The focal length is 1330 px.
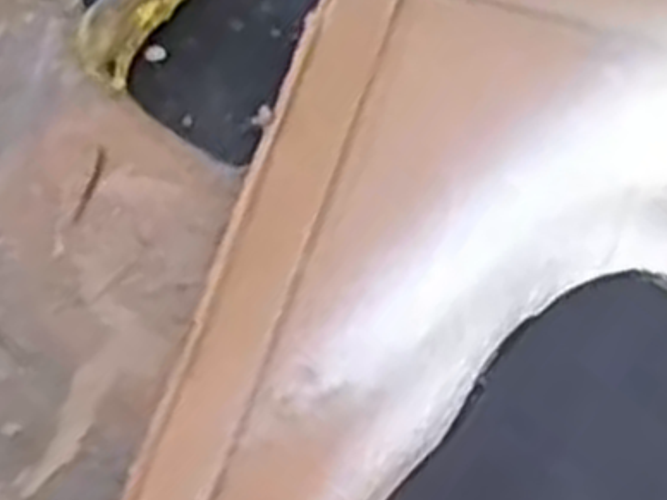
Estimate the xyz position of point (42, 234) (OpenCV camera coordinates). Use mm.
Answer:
(-157, -8, 734)

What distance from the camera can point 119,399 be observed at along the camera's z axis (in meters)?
0.70

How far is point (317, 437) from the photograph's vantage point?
2.227 feet

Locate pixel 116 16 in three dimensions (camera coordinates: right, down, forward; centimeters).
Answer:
(-12.0, -12.9, 76.3)

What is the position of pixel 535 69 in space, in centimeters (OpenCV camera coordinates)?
(11.3, -10.0, 74.3)

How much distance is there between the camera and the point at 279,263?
71.3 cm

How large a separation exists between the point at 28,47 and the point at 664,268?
15.02 inches

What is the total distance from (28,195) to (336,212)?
6.66 inches

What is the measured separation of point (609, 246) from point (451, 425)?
13.0 cm

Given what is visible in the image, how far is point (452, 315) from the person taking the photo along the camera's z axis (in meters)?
0.69

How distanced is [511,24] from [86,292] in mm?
278

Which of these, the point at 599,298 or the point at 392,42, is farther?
the point at 392,42

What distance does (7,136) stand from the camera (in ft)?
2.49

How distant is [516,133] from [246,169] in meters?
0.15

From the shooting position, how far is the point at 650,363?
66.2 cm

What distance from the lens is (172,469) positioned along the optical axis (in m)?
0.67

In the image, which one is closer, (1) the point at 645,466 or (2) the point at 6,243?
(1) the point at 645,466

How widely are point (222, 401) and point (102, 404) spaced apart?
65 mm

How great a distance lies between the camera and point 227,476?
0.67 metres

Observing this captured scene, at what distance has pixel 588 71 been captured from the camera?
73.7 cm
